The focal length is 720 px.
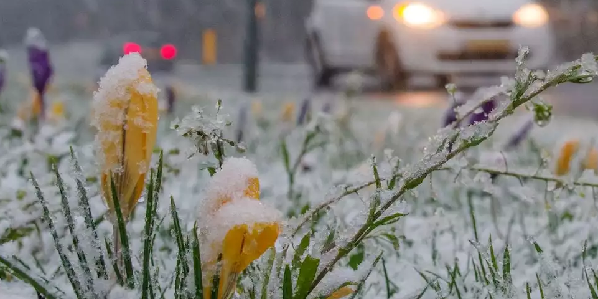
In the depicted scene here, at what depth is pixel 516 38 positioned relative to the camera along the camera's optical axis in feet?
24.2

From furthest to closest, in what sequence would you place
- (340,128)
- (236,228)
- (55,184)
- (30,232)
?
(340,128) > (55,184) > (30,232) > (236,228)

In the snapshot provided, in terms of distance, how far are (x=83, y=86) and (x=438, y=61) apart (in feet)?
11.7

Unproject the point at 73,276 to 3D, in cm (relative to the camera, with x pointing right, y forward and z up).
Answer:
(-25, 81, -14)

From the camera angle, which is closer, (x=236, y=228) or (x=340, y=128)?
(x=236, y=228)

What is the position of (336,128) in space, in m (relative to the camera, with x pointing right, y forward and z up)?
(0.13, 2.48, 0.07)

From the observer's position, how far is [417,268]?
1.21 meters

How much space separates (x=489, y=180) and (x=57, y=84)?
760 centimetres

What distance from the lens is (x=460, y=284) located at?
1.19 m

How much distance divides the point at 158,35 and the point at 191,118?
17.7m

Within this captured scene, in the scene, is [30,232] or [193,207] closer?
[30,232]

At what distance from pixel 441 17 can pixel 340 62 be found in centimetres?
177

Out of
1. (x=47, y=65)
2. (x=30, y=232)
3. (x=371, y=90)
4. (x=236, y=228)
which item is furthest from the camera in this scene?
(x=371, y=90)

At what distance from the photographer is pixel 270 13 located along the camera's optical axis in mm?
27201

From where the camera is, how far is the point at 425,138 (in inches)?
134

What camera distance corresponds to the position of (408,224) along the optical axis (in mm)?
1736

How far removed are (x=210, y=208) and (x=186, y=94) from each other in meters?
5.44

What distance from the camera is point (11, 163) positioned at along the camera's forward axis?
2.12 meters

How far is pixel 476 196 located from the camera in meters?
2.25

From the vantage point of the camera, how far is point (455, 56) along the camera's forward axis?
7.30m

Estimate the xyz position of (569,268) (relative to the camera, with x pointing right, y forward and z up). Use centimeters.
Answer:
(46, 120, -20)

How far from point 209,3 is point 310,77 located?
15.7 m

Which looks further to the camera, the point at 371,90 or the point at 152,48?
the point at 152,48
